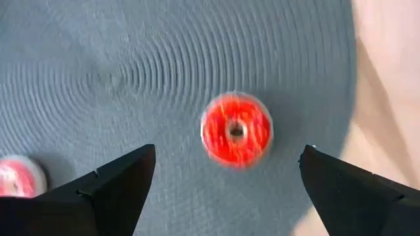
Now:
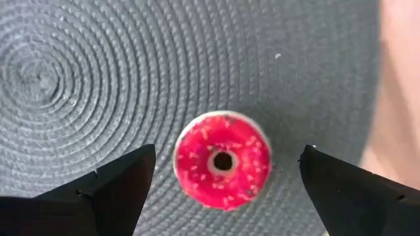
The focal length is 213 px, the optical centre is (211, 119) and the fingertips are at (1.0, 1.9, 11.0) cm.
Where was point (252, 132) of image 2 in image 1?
[258, 107]
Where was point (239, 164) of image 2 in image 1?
[247, 130]
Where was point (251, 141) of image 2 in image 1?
[257, 114]
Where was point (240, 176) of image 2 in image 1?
[248, 138]
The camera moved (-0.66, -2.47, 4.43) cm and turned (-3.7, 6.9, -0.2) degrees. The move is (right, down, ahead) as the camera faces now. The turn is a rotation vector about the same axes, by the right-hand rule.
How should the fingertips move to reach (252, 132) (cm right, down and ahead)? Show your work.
In image 1: (258, 107)
Lens distortion: small
Corrected for the turn = (258, 107) rotated by (3.7, -6.9, 0.2) degrees = (232, 94)
Parallax in y = 94 - 132 = -38 px
Pixels from centre = 94 - 119 = -25 px
Depth = (focal length * move down - pixels from centre * move ahead) / parallax = (213 * (-2.47) - (-25) * 4.43) / (-38) = (-526.11 - (-110.75)) / (-38) = -415.36 / (-38) = 10.9 cm
Right of the camera = (x - centre x) * depth / focal length = (252 - 211) * 10.9 / 213 = 2.1 cm
Down from the camera = (y - centre y) * depth / focal length = (132 - 119) * 10.9 / 213 = 0.7 cm
Offset = (right, down, depth) - fingertips = (2.1, 0.7, 10.9) - (1.0, 1.9, 11.0) = (1.1, -1.2, -0.1) cm
Would the fingertips close on that exact spot? maybe
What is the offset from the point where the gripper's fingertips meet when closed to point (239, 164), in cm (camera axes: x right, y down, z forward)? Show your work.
In image 1: (247, 130)
Lens distortion: small
Corrected for the turn = (247, 130) rotated by (3.7, -6.9, 0.2) degrees = (221, 116)
Parallax in y = 116 - 164 = -48 px
Pixels from centre = 116 - 119 = -3 px
Depth = (focal length * move down - pixels from centre * move ahead) / parallax = (213 * (-2.47) - (-3) * 4.43) / (-48) = (-526.11 - (-13.29)) / (-48) = -512.82 / (-48) = 10.7 cm
Right of the camera = (x - centre x) * depth / focal length = (239 - 211) * 10.7 / 213 = 1.4 cm
Down from the camera = (y - centre y) * depth / focal length = (164 - 119) * 10.7 / 213 = 2.3 cm
Offset = (right, down, depth) - fingertips = (1.4, 2.3, 10.7) - (1.0, 1.9, 11.0) = (0.4, 0.4, -0.3) cm
Would the fingertips close on that exact spot? yes
